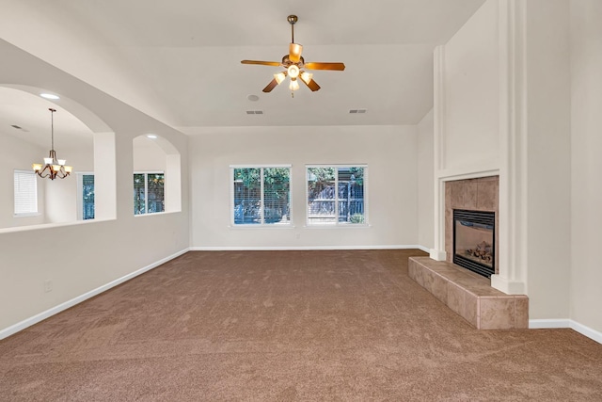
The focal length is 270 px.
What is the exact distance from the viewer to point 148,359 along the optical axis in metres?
2.14

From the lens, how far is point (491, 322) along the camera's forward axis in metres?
2.55

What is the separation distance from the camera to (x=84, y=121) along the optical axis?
12.4 feet

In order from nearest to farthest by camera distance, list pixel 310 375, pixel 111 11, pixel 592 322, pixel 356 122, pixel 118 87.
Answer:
1. pixel 310 375
2. pixel 592 322
3. pixel 111 11
4. pixel 118 87
5. pixel 356 122

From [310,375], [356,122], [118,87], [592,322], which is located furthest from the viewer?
[356,122]

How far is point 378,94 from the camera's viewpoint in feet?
17.7

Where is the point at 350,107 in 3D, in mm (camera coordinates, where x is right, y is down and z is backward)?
(1066, -2011, -5816)

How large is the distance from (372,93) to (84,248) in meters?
5.36

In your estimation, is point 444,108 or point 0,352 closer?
point 0,352

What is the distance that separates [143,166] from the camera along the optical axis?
23.0 feet

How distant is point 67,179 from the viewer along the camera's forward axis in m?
7.40

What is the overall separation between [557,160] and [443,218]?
167 centimetres

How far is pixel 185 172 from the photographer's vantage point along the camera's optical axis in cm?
643

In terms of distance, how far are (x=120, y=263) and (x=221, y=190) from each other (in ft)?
9.45

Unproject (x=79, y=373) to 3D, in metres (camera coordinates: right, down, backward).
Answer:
(-1.64, 1.27, -1.99)

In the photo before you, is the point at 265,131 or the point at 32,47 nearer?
the point at 32,47

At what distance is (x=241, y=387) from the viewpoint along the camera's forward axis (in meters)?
1.82

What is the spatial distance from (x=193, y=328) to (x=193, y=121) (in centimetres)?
499

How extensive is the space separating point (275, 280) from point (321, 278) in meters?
0.73

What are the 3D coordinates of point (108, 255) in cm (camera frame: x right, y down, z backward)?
(-276, 78, -386)

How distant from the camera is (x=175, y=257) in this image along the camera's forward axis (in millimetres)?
5770

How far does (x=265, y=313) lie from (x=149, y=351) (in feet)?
3.75

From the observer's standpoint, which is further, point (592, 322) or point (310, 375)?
point (592, 322)
